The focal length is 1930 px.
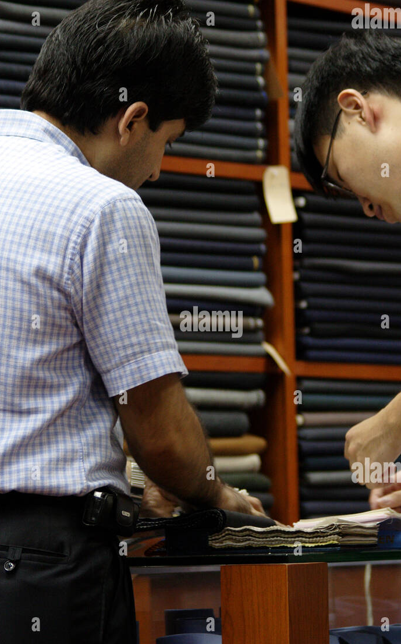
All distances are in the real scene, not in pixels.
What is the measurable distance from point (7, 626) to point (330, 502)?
3181mm

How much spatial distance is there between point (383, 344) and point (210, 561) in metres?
3.15

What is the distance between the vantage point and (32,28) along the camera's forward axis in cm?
455

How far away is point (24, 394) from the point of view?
7.00 ft

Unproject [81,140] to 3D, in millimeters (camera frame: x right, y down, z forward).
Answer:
(-159, -243, 2591)

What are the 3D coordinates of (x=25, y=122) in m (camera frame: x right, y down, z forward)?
(-0.22, -0.26, 2.47)

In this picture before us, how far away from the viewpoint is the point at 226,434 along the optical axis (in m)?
4.98

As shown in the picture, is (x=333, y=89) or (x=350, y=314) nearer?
(x=333, y=89)

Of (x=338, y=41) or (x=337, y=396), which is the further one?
(x=337, y=396)

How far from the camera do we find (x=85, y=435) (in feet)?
7.13

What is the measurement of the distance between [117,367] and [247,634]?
0.35 metres

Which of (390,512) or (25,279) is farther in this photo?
(390,512)

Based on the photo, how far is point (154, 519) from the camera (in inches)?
102

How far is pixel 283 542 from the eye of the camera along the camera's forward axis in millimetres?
2371

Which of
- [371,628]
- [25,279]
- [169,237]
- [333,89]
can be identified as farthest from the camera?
[169,237]

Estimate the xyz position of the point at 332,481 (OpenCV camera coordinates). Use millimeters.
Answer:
(354, 430, 5188)

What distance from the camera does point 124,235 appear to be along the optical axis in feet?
7.18

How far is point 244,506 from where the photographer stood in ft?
9.02

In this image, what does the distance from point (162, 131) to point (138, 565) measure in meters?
0.62

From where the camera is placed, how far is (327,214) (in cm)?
535

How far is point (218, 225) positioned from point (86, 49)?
8.57 ft

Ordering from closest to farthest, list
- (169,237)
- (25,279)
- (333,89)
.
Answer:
(25,279) → (333,89) → (169,237)

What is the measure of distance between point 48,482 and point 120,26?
0.75 m
